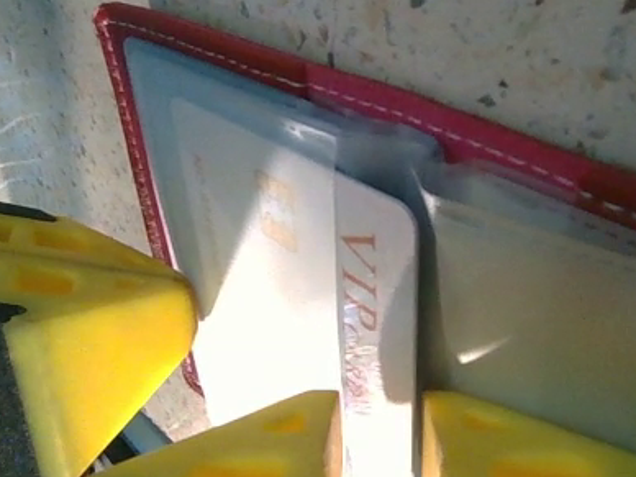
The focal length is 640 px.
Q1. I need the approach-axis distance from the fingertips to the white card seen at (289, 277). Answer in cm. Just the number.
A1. 1.3

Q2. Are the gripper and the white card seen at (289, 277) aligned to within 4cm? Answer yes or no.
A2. yes

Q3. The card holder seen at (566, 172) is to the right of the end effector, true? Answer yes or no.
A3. yes

